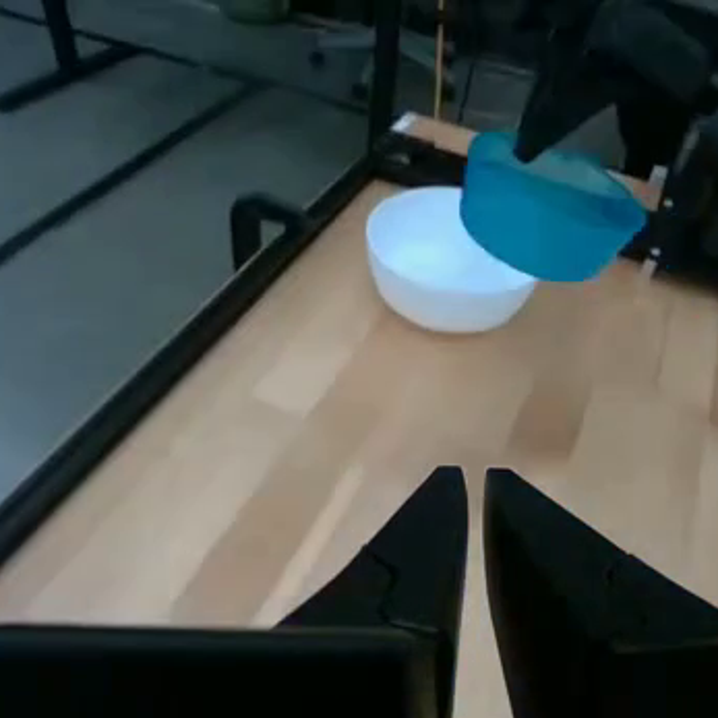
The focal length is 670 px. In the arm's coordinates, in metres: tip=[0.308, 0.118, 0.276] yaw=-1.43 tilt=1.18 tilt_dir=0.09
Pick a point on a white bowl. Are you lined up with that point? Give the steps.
White bowl: at (435, 296)
Where the gripper would land if lowered straight down: below the image
Error right in the image ≈ 0.038 m
Error up in the image ≈ 0.373 m
Image right, in the arm's axes = (cos(yaw), sin(yaw)) = (cos(-1.43), sin(-1.43)) = (0.140, -0.990)
Image up, in the arm's axes = (-sin(yaw), cos(yaw)) = (0.990, 0.140)
Move = error right · image right + error up · image up = 0.038 · (0.140, -0.990) + 0.373 · (0.990, 0.140) = (0.375, 0.015) m
New position = tip + move = (0.308, 0.118) + (0.375, 0.015) = (0.683, 0.133) m
Distance to move = √(0.375² + 0.015²) = 0.375 m
Lined up (within 0.02 m)? 0.375 ≥ 0.02, so no
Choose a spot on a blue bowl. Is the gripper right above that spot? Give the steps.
Blue bowl: at (551, 214)
Where the gripper would land if lowered straight down: below the image
Error right in the image ≈ 0.086 m
Error up in the image ≈ 0.293 m
Image right, in the arm's axes = (cos(yaw), sin(yaw)) = (cos(-1.43), sin(-1.43)) = (0.140, -0.990)
Image up, in the arm's axes = (-sin(yaw), cos(yaw)) = (0.990, 0.140)
Move = error right · image right + error up · image up = 0.086 · (0.140, -0.990) + 0.293 · (0.990, 0.140) = (0.302, -0.044) m
New position = tip + move = (0.308, 0.118) + (0.302, -0.044) = (0.610, 0.074) m
Distance to move = √(0.302² + (-0.044)²) = 0.305 m
Lined up (within 0.02 m)? 0.305 ≥ 0.02, so no
